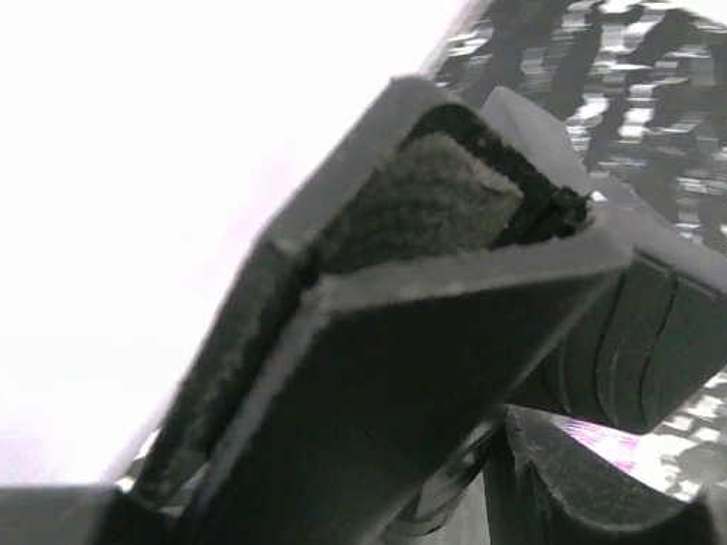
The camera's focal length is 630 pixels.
In camera coordinates, pixel x=178, y=227 has a depth of three hundred twenty-two millimetres.
The distance from the camera to pixel x=577, y=459 is eighty-seven millimetres.
Between pixel x=134, y=345 and pixel x=522, y=460, the one lying at greater depth is pixel x=134, y=345.
Measured from the camera, pixel x=658, y=439 is three hundred forty-four millimetres away.
The camera is separated from pixel x=81, y=316 by two hundred ninety-one millimetres.
Pixel x=20, y=388 lies at roughly two hundred seventy-eight millimetres from the camera.
